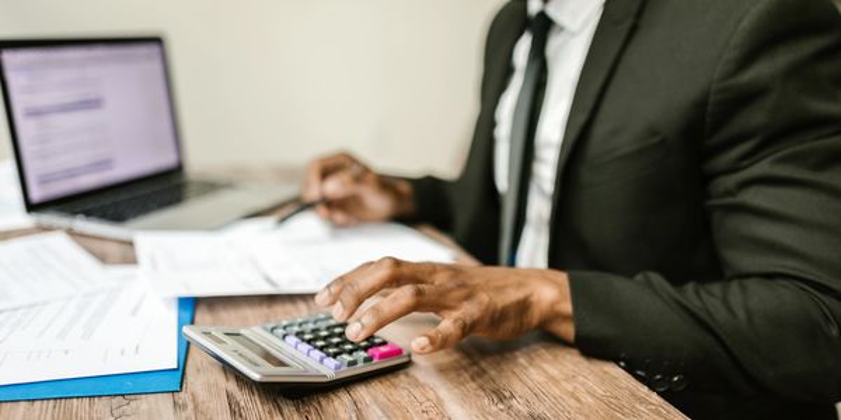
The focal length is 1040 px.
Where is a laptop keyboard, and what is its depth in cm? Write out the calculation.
Pixel: (142, 200)
Edge pixels: (62, 210), (223, 185)
Size in the image = √((223 - 62)² + (210 - 185)²) = 163 px
True size ≈ 17.3 cm
Distance from the camera = focal length × true size / size in the image = 1040 × 17.3 / 163 = 110.4 cm
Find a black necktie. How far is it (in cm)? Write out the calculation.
Pixel: (524, 140)
Edge pixels: (505, 263), (541, 11)
Size in the image = √((541 - 505)² + (263 - 11)²) = 255 px
True size ≈ 24.2 cm
Distance from the camera = focal length × true size / size in the image = 1040 × 24.2 / 255 = 98.7 cm
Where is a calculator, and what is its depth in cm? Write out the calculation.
Pixel: (299, 353)
Edge pixels: (184, 333), (408, 361)
Size in the image = √((408 - 184)² + (361 - 333)²) = 226 px
True size ≈ 15.7 cm
Distance from the camera = focal length × true size / size in the image = 1040 × 15.7 / 226 = 72.2 cm
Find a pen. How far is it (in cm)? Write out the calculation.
Pixel: (300, 209)
Edge pixels: (275, 221), (325, 199)
Size in the image = √((325 - 275)² + (221 - 199)²) = 55 px
True size ≈ 5.7 cm
Distance from the camera = focal length × true size / size in the image = 1040 × 5.7 / 55 = 107.8 cm
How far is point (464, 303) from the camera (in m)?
0.753
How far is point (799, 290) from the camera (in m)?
0.775
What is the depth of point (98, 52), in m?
1.096
